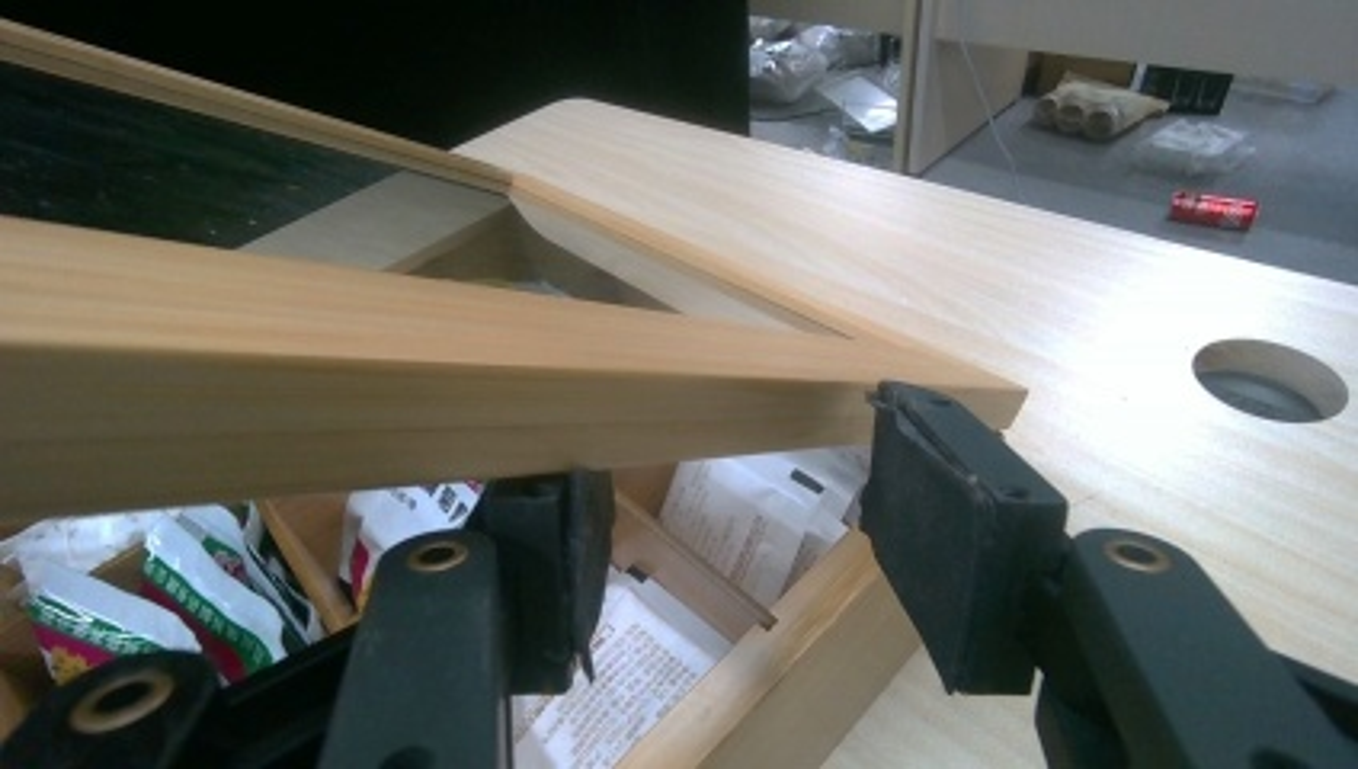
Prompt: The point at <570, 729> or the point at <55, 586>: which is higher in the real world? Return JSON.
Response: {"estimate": "point at <55, 586>"}

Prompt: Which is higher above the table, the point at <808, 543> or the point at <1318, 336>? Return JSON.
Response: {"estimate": "point at <808, 543>"}

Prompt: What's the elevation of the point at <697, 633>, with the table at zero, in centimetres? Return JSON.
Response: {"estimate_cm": 5}

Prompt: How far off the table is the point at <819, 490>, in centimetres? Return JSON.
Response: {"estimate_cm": 6}

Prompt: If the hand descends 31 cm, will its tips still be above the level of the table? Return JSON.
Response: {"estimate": false}

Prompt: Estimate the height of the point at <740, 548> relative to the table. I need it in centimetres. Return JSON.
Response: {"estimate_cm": 4}

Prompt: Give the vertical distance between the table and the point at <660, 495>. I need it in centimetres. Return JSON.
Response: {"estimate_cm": 4}

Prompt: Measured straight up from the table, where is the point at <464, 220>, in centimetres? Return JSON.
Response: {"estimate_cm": 8}

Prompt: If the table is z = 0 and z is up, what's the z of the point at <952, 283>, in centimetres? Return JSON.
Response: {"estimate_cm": 0}

